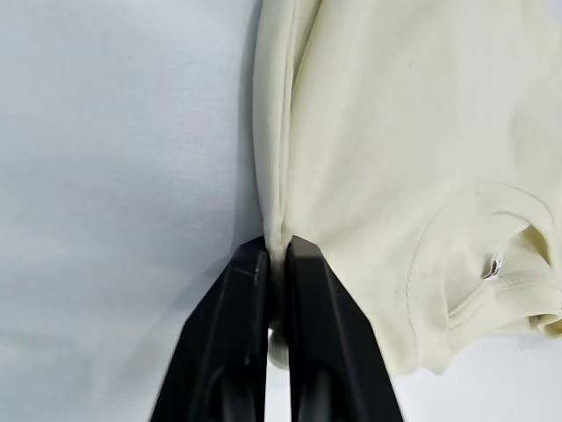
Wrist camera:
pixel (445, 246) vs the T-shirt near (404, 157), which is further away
Probably pixel (445, 246).

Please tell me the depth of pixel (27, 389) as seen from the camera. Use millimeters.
Depth: 70 mm.

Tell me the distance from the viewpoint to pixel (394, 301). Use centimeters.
Around 12.8 cm.

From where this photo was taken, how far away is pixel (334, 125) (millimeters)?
92 mm from the camera.

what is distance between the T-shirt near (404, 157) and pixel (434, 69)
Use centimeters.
Looks like 4.0 cm.

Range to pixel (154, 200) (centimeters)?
The camera is 7.6 cm from pixel (154, 200).

